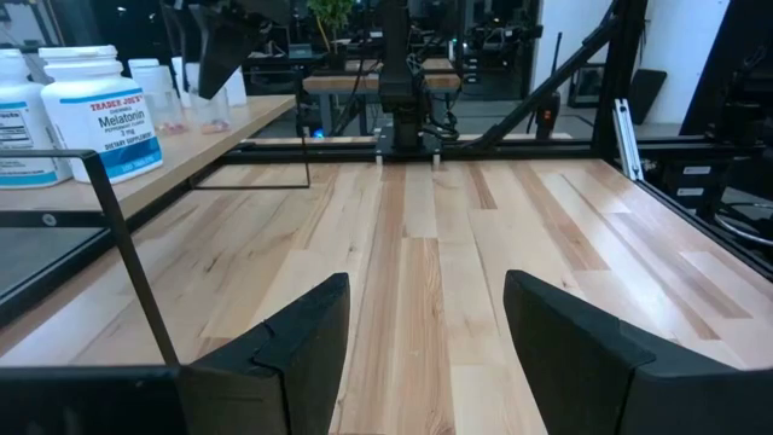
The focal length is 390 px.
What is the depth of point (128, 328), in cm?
35.4
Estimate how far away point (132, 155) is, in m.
0.270
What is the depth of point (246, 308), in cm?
37.6
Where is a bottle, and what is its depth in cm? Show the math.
Position in the image: (92, 98)
Endpoints: (76, 47), (120, 180)
Apparent size = sqrt((120 - 76)**2 + (180 - 47)**2) = 140 px
Physical size ~ 8.6 cm
Depth = focal length * physical size / apparent size = 390 * 8.6 / 140 = 24.0 cm
